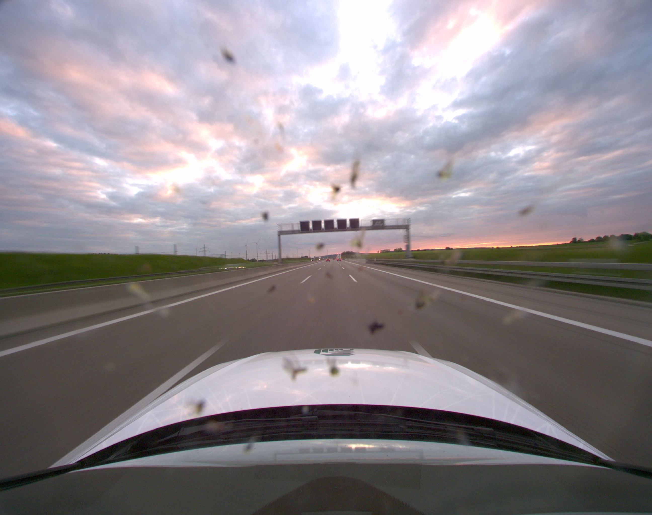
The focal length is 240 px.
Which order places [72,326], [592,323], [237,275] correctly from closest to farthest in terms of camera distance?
[592,323] < [72,326] < [237,275]

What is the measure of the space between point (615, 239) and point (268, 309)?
15.2m

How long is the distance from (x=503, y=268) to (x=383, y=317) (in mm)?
12936

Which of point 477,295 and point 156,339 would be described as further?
point 477,295

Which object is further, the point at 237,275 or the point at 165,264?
the point at 165,264

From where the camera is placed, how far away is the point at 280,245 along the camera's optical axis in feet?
121

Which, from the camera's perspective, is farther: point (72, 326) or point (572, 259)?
point (572, 259)

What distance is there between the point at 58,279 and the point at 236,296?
27804 millimetres

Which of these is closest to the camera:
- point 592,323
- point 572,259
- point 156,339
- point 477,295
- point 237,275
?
point 156,339

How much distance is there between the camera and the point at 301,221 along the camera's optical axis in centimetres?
3637

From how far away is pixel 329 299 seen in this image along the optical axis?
974 cm

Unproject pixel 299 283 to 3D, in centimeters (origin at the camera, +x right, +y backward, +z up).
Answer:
(-209, -1630, -181)

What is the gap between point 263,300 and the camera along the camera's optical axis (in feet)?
32.0

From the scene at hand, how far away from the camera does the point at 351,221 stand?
36.2 meters

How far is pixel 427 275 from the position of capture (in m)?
21.1

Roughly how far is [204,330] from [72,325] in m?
3.80

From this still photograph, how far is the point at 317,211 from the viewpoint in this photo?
36.1 metres

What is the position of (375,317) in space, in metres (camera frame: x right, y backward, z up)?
(1.19, -6.50, -1.62)

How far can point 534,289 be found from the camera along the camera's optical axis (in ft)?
34.7

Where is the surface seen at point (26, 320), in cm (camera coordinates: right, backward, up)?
(-689, -553, -145)

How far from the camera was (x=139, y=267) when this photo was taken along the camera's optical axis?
3816 cm

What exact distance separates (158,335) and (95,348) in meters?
1.01

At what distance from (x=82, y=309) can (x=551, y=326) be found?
464 inches
